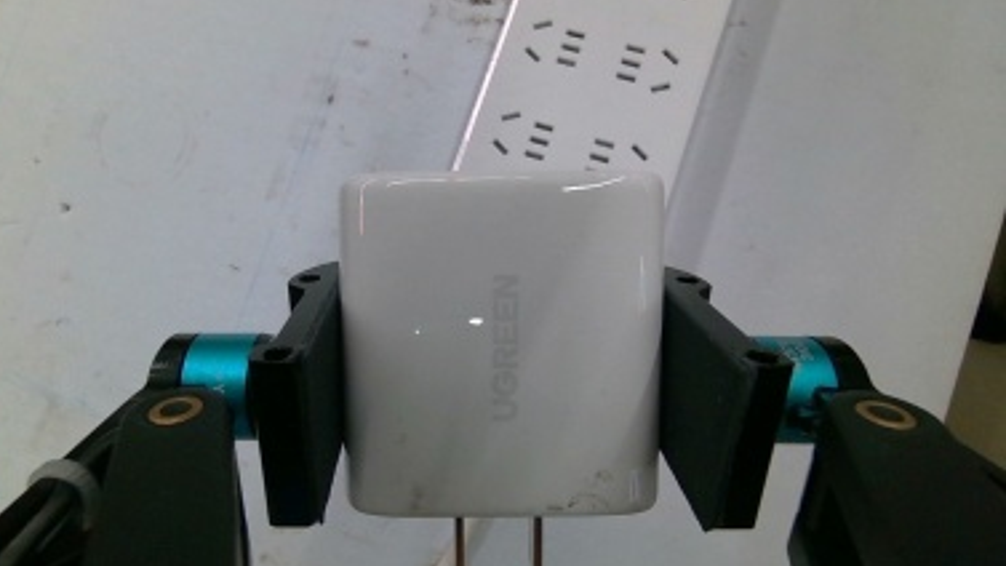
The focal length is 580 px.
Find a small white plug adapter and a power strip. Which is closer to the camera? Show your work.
Small white plug adapter: pixel (500, 265), depth ≈ 7.3 cm
Power strip: pixel (604, 57), depth ≈ 23.8 cm
Depths: 7.3 < 23.8
Closer to the camera: small white plug adapter
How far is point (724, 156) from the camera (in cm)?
25.4
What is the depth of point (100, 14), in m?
0.31
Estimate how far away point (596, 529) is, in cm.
24.5
